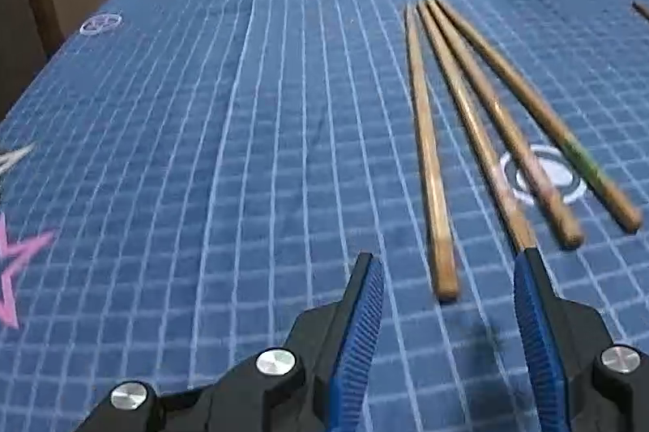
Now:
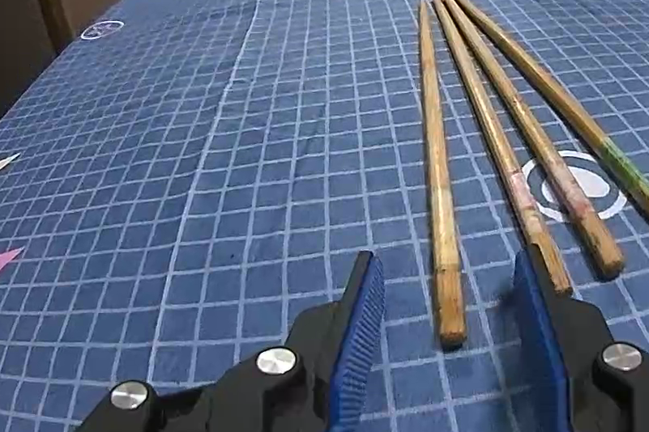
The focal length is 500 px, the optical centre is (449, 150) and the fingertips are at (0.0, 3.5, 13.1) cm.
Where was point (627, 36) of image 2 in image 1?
[594, 43]
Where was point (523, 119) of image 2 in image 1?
[501, 118]
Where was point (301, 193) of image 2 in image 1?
[314, 180]
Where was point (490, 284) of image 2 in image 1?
[476, 254]
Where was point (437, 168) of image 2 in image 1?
[429, 160]
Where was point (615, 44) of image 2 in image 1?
[582, 50]
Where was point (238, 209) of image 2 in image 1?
[259, 194]
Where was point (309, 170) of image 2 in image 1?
[319, 160]
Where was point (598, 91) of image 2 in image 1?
[566, 93]
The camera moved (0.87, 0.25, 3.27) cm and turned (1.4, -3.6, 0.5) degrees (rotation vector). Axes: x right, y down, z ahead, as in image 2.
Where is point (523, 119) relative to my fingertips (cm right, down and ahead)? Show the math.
In image 1: (501, 118)
Lens distortion: too large to triangulate
Estimated depth: about 18.8 cm
Right of the camera = (x - centre x) * depth / focal length = (523 - 449) * 18.8 / 500 = 2.8 cm
Down from the camera = (y - centre y) * depth / focal length = (119 - 150) * 18.8 / 500 = -1.2 cm
Offset = (right, down, depth) - fingertips = (2.8, -1.2, 18.8) - (0.0, 3.5, 13.1) = (2.8, -4.7, 5.7) cm
Would the fingertips close on that exact spot? no
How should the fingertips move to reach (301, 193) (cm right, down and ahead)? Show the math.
In image 1: (314, 180)
Lens distortion: small
With the camera's turn undone = (314, 180) rotated by (-1.4, 3.6, -0.5) degrees = (347, 193)
Parallax in x = 347 - 301 = 46 px
Pixels from centre = 347 - 449 = -102 px
Depth = (focal length * move right - pixels from centre * move ahead) / parallax = (500 * 0.87 - (-102) * 3.27) / 46 = (435 - (-333.54)) / 46 = 768.54 / 46 = 16.7 cm
Right of the camera: about -5.1 cm
Down from the camera: about 1.5 cm
Offset = (right, down, depth) - fingertips = (-5.1, 1.5, 16.7) - (0.0, 3.5, 13.1) = (-5.1, -2.0, 3.6) cm
Would the fingertips close on that exact spot? no
